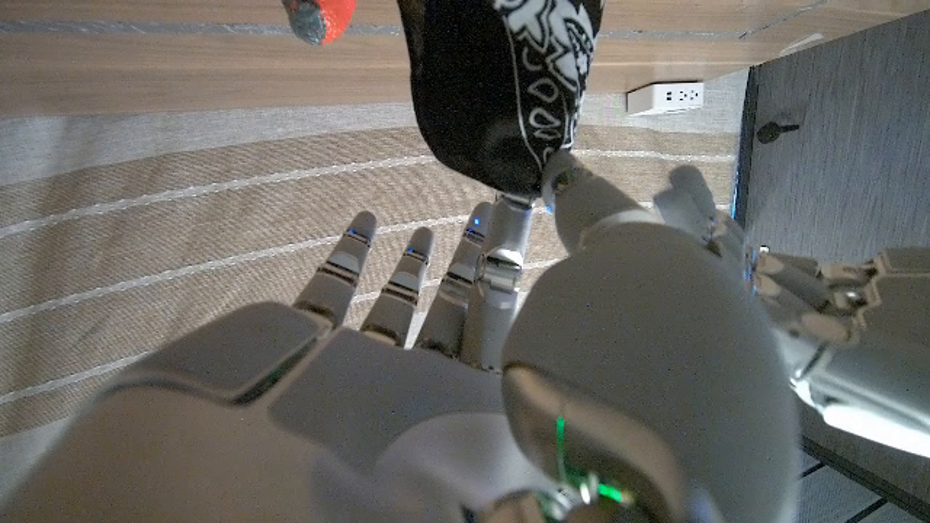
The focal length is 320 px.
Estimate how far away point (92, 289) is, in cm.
48.1
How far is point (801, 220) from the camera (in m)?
1.407
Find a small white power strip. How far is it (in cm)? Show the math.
Pixel: (669, 96)
Opposite edges: (625, 101), (704, 94)
Apparent size = sqrt((704 - 625)**2 + (101 - 94)**2) = 79 px
True size ~ 16.1 cm
Distance from the camera = focal length * true size / apparent size = 320 * 16.1 / 79 = 65.2 cm
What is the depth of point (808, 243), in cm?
140.2
